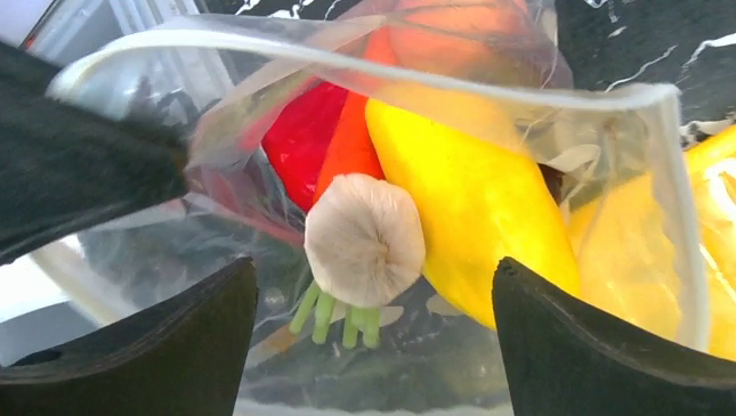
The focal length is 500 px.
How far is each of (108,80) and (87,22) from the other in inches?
19.78

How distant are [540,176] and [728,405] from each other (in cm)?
16.2

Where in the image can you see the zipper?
(357, 59)

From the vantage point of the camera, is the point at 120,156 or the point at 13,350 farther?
the point at 13,350

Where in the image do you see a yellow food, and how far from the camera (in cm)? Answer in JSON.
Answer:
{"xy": [466, 197], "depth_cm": 18.7}

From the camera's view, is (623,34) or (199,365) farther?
(623,34)

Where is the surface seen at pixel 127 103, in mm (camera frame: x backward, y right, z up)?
(-101, -49, 21)

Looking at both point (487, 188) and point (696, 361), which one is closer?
point (696, 361)

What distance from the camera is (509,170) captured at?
0.192m

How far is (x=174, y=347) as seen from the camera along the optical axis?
0.296ft

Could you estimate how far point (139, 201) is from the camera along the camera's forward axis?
10.5 centimetres

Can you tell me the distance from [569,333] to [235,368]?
0.273ft

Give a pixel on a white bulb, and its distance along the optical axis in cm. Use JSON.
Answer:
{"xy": [365, 238], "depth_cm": 18.1}

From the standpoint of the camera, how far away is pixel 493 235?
186 mm

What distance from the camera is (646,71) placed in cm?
28.1

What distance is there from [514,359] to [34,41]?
631mm

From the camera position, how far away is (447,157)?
0.189m

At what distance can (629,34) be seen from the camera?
0.283m

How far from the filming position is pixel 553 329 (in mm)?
96

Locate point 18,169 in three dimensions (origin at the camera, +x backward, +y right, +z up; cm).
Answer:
(-9.2, -6.4, 0.7)
